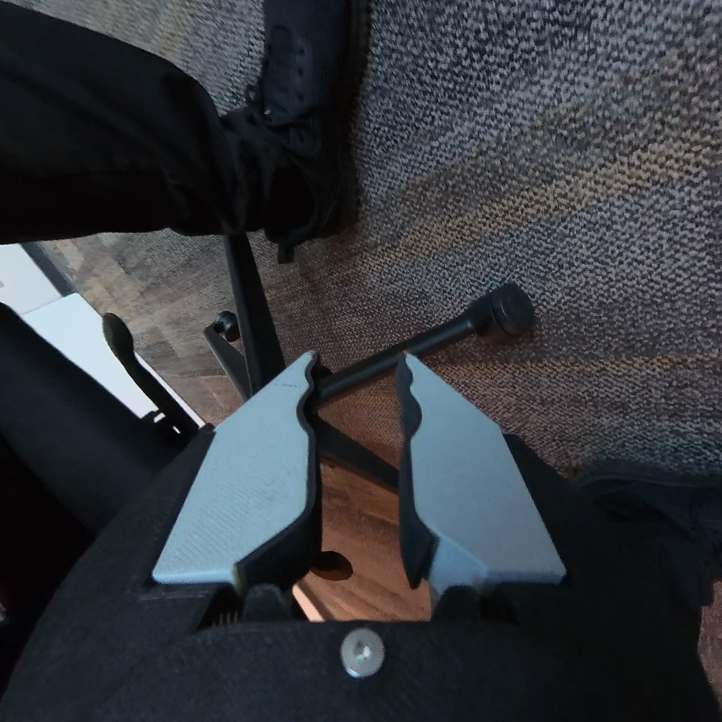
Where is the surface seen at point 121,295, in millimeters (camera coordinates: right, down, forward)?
(-843, -222, 1355)

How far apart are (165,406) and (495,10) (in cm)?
60.6

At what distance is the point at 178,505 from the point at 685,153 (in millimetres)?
414

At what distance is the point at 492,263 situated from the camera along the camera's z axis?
1.469 feet

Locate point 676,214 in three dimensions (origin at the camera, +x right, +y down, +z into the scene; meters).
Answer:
(0.264, -0.119, 0.326)

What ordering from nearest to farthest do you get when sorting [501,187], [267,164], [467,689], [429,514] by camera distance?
[467,689]
[429,514]
[501,187]
[267,164]

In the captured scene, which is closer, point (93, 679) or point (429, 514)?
point (93, 679)

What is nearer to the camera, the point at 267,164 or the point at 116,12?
the point at 267,164

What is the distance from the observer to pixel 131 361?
0.438m

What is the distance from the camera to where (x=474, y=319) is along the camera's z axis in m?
0.471

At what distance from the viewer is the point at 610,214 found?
1.165ft

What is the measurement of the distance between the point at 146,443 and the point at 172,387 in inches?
58.68

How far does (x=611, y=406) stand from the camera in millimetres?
449

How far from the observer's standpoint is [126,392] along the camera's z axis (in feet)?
5.260

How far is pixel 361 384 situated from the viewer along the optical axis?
48.4 cm

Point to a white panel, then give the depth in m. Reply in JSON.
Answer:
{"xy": [58, 314], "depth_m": 1.595}

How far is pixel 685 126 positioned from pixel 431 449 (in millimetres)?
366

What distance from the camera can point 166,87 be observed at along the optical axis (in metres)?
0.361
